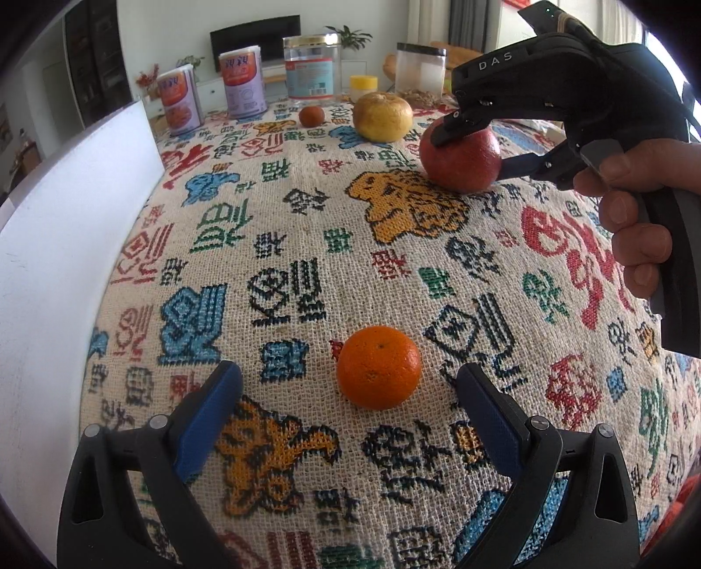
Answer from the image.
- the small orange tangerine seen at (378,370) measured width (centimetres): 3.2
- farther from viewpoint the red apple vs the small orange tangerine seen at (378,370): red apple
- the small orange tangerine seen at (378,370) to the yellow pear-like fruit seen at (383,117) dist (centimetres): 24.2
